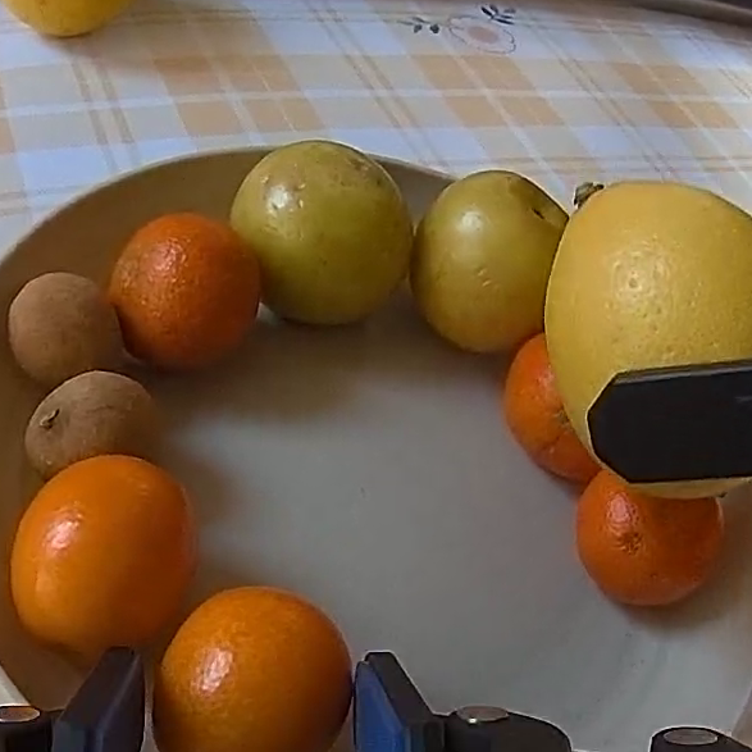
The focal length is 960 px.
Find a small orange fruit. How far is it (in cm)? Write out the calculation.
Location: (185, 281)
Edges: (184, 213), (184, 369)
Size in pixels = 369 − 213 = 156 px
Physical size ≈ 3.6 cm
Distance from the camera = focal length × physical size / size in pixels = 960 × 3.6 / 156 = 22.2 cm
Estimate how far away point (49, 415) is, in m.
0.194
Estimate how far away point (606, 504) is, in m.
0.202
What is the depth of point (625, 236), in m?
0.160
